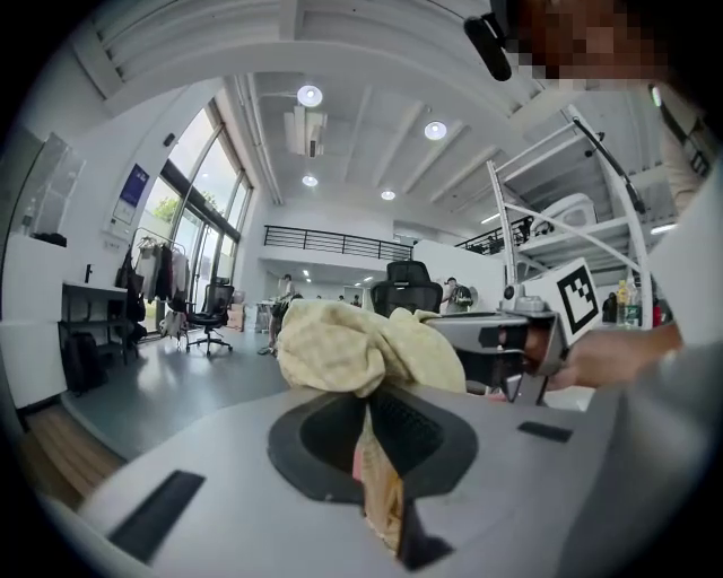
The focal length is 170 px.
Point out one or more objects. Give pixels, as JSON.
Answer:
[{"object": "cloth", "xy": [362, 353]}]

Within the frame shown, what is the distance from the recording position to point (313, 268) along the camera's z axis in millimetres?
6658

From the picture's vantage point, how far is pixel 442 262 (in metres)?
5.431

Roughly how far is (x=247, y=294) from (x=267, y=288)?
1.879 metres

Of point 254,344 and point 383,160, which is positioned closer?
point 254,344

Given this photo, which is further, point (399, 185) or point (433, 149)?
point (399, 185)

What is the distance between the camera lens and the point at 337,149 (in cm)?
471.7

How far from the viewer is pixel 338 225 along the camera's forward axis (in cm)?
650.7

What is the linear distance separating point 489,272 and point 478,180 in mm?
3862

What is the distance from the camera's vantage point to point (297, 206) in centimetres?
621.1

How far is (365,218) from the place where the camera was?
675.0 centimetres

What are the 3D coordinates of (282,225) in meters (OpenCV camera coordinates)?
(-3.076, -2.476, 6.085)

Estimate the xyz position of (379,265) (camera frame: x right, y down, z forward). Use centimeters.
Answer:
(68.5, -92.5, 685.0)

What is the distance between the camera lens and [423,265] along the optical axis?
1144 millimetres

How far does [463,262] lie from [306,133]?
5.744m

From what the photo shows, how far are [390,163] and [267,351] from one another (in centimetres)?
669.8

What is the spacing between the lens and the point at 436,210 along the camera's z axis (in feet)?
24.173

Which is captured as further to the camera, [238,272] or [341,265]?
[341,265]
